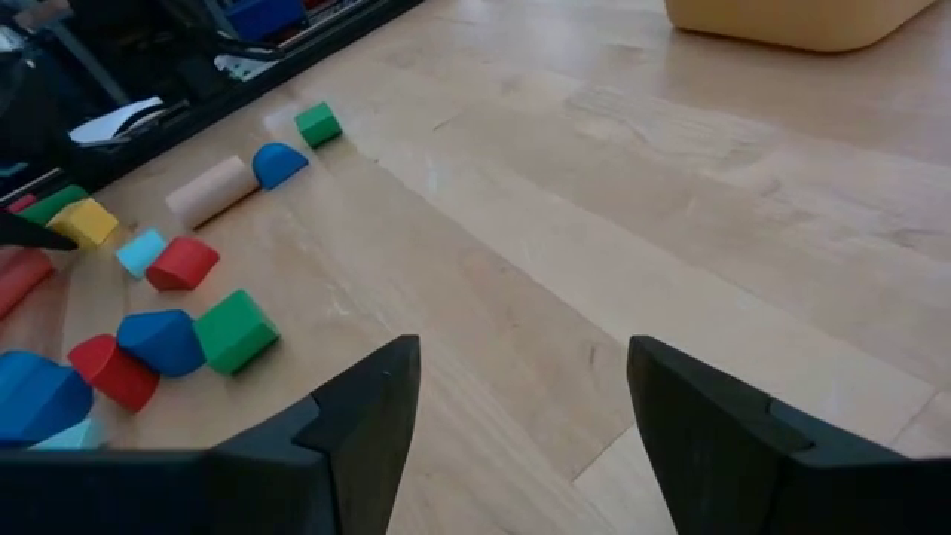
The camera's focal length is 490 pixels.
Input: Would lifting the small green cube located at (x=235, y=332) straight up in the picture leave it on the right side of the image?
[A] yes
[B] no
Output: [B] no
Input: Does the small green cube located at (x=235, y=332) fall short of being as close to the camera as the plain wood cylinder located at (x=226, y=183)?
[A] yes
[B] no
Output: [B] no
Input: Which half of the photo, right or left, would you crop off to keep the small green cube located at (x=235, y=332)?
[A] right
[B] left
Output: [A] right
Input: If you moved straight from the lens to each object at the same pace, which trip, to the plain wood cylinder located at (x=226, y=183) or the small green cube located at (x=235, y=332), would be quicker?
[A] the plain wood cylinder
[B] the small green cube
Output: [B] the small green cube
